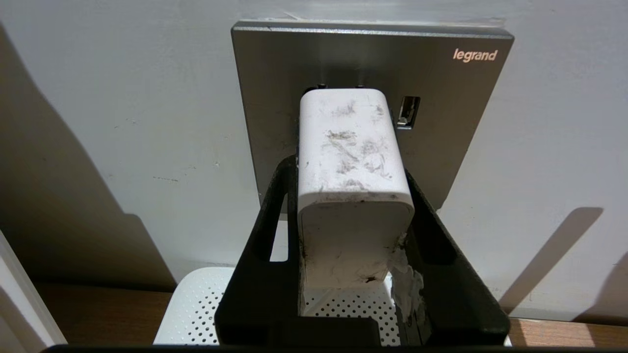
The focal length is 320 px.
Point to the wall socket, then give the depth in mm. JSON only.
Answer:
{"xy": [442, 123], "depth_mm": 121}

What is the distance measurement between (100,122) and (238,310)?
0.426ft

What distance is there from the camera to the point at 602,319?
22.1cm

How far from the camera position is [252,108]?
12.4cm

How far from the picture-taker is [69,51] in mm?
127

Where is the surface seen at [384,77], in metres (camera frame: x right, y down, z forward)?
(0.024, -0.036, 0.110)

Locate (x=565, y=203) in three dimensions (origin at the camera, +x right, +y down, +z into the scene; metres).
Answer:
(0.121, 0.011, 0.152)

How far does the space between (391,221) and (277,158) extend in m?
0.064

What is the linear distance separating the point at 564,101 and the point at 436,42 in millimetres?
60

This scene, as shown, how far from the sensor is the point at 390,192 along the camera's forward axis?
88 millimetres

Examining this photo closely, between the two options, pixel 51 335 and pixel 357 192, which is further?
pixel 51 335

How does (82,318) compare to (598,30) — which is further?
(82,318)

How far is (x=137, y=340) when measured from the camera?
0.759 feet

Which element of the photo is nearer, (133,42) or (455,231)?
(133,42)

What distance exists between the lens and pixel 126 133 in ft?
0.500

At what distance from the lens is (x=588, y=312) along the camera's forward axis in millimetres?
217

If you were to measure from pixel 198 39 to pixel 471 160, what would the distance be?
0.123 meters

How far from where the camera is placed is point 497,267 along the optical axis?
0.193 m
